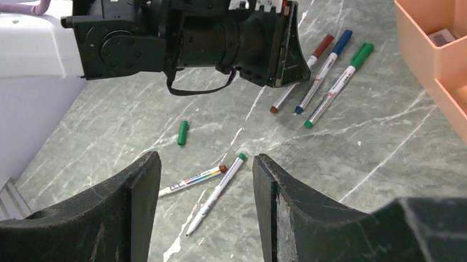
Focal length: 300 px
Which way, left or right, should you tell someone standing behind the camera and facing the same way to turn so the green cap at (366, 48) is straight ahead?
Right.

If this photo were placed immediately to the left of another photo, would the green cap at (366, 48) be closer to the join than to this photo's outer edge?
Yes.

